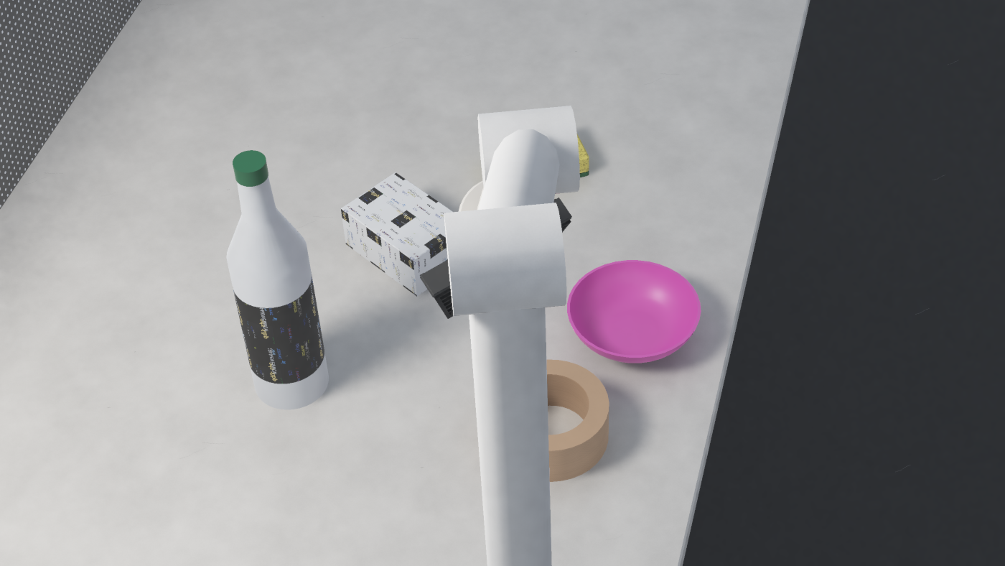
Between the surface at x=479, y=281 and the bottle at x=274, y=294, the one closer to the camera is the surface at x=479, y=281.
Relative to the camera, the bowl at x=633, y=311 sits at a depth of 1.75 m.
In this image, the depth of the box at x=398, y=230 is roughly 1.77 m.
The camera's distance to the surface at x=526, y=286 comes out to 0.90 m.
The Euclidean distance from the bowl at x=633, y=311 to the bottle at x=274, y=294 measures 0.40 m.
